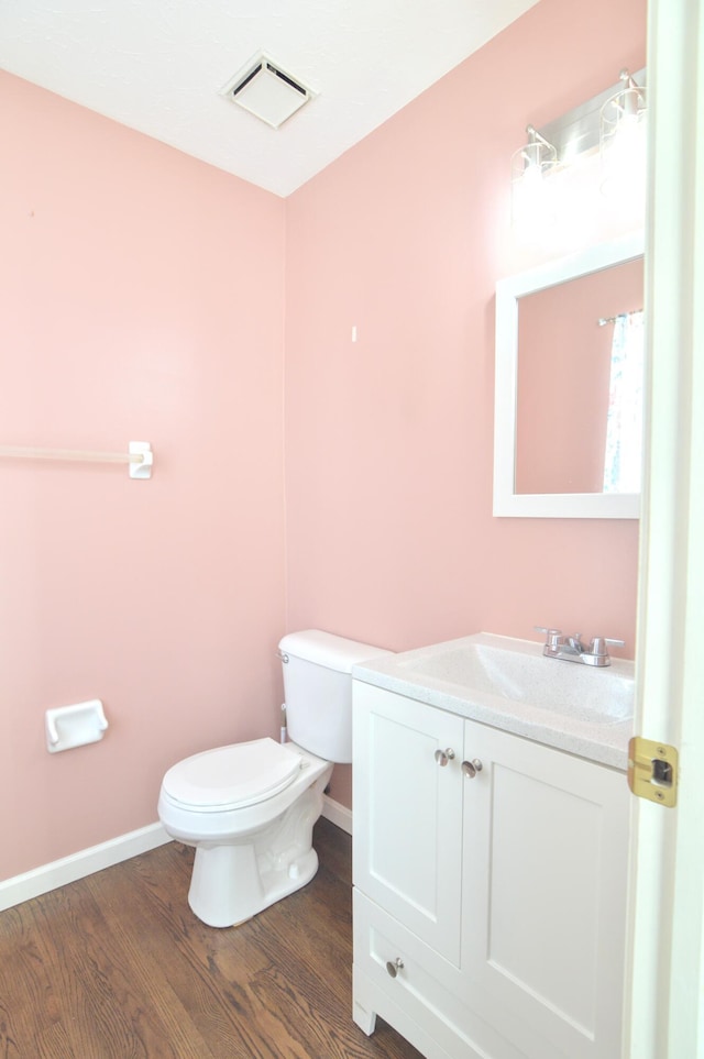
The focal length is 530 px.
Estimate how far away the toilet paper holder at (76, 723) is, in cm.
174.6
